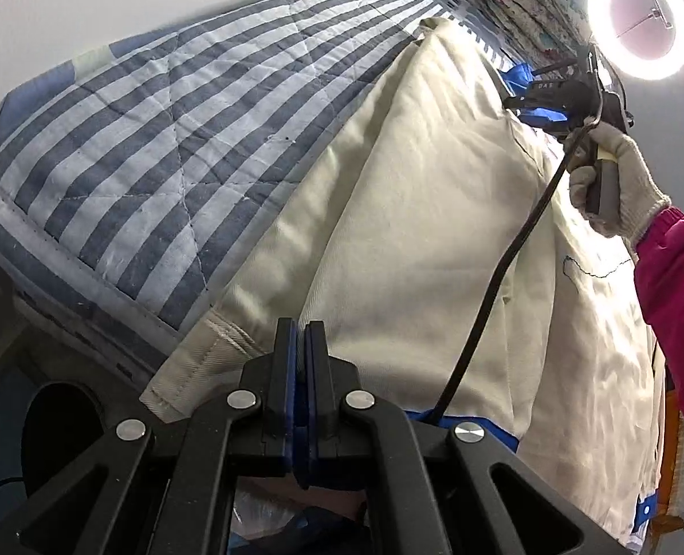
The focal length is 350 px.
From the viewpoint of this shot, is point column 186, row 321 under 200 mm away? Reply YES or NO.
Answer:
YES
Looking at this photo, what's the depth of point column 91, row 273? I need it in mm.
Answer:
119
camera to point column 105, row 82 distance pls
I need it in mm.
Answer:
137
Which sits in front relative to the camera, point column 103, row 289 or point column 404, row 258?
Answer:
point column 103, row 289
What's the range from the camera to point column 322, row 246? I need it in mm.
Answer:
164
the depth at point column 307, row 142? I need it in mm.
Answer:
199
